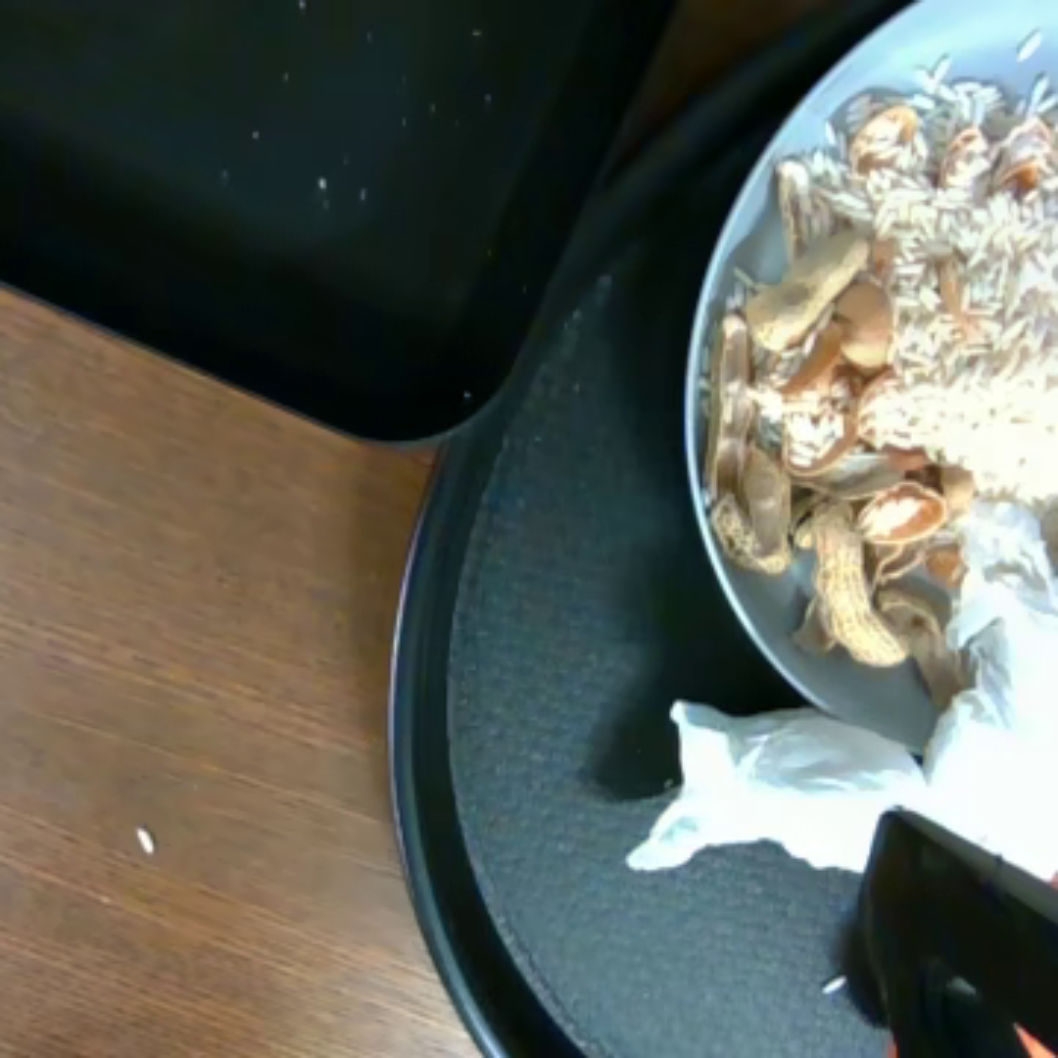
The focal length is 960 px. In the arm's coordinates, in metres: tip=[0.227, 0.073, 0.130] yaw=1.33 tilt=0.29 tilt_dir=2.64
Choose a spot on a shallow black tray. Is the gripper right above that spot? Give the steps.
Shallow black tray: pixel (54, 177)
Going straight down, the gripper lands at: (359, 565)
Error right in the image: about -0.068 m
Error up in the image: about 0.088 m
Image right, in the arm's axes = (cos(yaw), sin(yaw)) = (cos(1.33), sin(1.33)) = (0.238, 0.971)
Image up, in the arm's axes = (-sin(yaw), cos(yaw)) = (-0.971, 0.238)
Move = error right * image right + error up * image up = -0.068 * (0.238, 0.971) + 0.088 * (-0.971, 0.238) = (-0.102, -0.045) m
New position = tip + move = (0.227, 0.073) + (-0.102, -0.045) = (0.125, 0.028) m
Length of the move = sqrt((-0.102)^2 + (-0.045)^2) = 0.111 m
Lined up (within 0.02 m)? 0.111 >= 0.02, so no
